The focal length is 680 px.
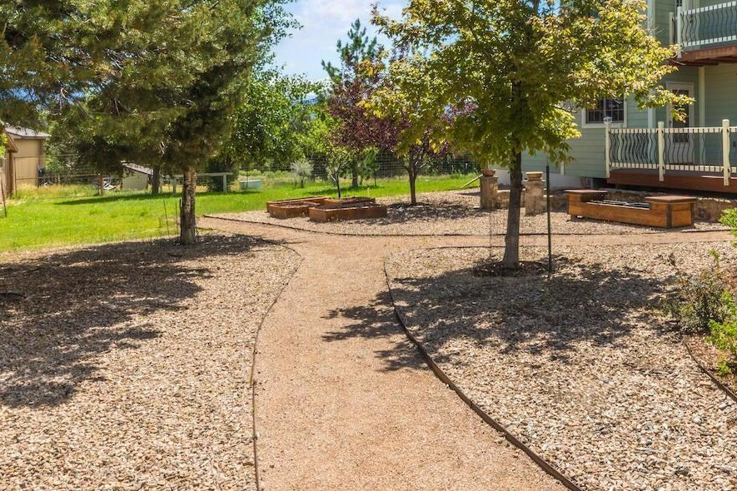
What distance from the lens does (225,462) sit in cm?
471

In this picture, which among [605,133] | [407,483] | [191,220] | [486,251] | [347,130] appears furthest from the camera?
[347,130]

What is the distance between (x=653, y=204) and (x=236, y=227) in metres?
9.89

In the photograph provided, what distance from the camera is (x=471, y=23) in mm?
8350

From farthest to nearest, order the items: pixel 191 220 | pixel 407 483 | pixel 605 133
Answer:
pixel 605 133 > pixel 191 220 > pixel 407 483

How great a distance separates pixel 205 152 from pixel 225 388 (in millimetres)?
8325

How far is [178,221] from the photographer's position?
16.2 metres

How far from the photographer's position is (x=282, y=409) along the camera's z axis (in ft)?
18.3

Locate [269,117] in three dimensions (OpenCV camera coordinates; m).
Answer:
(-2.52, -3.45, 18.16)

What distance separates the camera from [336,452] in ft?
15.8

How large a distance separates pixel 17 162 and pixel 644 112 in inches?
1294

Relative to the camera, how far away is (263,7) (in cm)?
1486

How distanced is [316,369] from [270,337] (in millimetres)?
1236

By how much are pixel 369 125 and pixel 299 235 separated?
6.76 metres

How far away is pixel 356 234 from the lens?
14.8 meters

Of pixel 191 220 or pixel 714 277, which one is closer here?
pixel 714 277

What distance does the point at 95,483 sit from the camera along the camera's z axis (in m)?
4.50

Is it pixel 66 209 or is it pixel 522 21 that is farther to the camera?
pixel 66 209

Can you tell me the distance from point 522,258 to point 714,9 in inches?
360

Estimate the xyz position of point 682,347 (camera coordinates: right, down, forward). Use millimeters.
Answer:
(2790, 883, 5954)

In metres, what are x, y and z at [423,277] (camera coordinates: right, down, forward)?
(0.83, 0.40, 9.90)

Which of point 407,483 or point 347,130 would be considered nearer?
point 407,483

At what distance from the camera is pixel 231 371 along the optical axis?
648 centimetres
